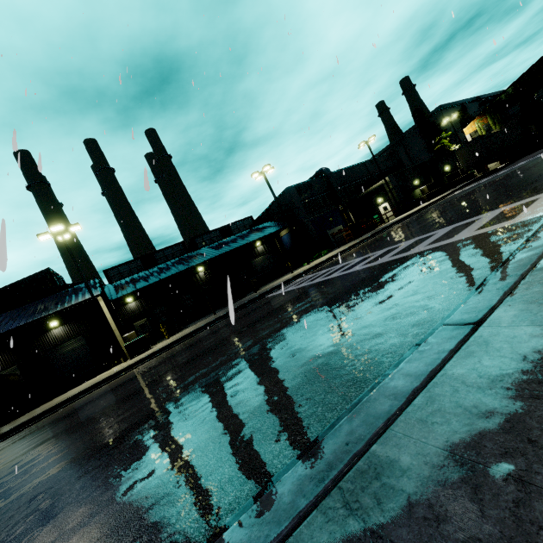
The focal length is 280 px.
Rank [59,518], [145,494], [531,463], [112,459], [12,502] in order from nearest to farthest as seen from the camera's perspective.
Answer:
[531,463], [145,494], [59,518], [112,459], [12,502]

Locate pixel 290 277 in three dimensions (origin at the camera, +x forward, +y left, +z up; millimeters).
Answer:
(21633, -1471, -471)

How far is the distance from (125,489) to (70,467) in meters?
2.46

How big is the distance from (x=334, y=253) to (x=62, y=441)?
20.0 meters

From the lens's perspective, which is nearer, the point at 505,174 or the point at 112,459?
the point at 112,459

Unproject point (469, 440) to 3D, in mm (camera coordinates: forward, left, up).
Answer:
(1334, -963, -826)

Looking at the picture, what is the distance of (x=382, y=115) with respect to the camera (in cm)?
7307

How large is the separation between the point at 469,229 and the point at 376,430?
7.86 metres

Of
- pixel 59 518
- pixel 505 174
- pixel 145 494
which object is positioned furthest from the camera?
pixel 505 174

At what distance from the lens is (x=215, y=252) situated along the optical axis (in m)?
33.5

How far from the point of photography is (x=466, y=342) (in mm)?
2117

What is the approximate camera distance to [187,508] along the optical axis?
7.40ft

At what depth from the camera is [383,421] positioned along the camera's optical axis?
1706 millimetres

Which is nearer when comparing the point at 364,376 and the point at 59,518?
the point at 364,376

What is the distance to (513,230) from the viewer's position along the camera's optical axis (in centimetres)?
543

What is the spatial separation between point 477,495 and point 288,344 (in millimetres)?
4306

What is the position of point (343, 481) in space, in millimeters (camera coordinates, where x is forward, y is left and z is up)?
(1456, -383, -1115)

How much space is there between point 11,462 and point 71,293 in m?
19.9

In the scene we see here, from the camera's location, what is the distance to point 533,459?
1.12 meters

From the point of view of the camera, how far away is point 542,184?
8908 mm

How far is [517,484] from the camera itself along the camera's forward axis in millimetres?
1065

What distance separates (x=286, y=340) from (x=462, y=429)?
14.4 feet
